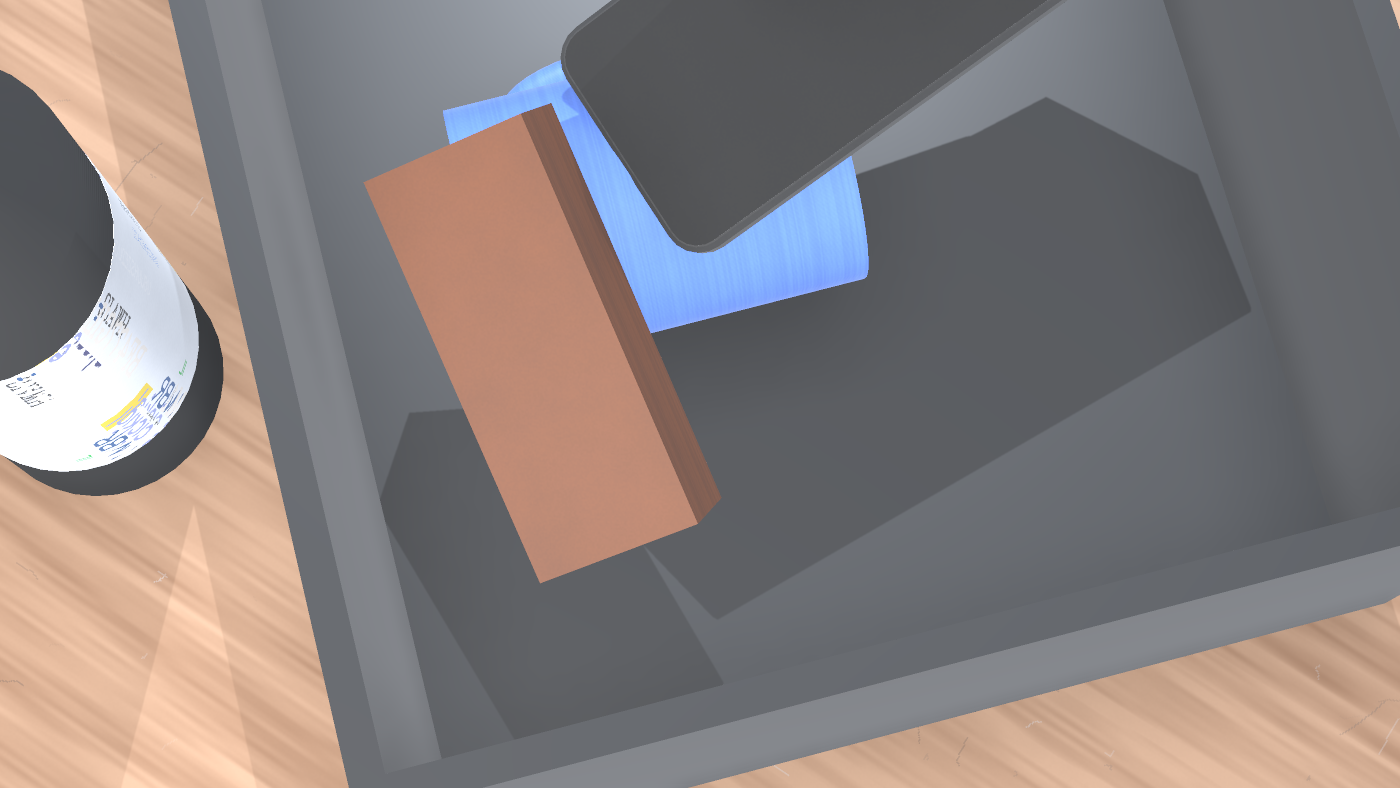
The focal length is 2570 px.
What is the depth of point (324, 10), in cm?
83.1
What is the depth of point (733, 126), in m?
0.72
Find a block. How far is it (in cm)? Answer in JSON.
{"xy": [545, 343], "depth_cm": 69.7}
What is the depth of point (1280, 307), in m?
0.79
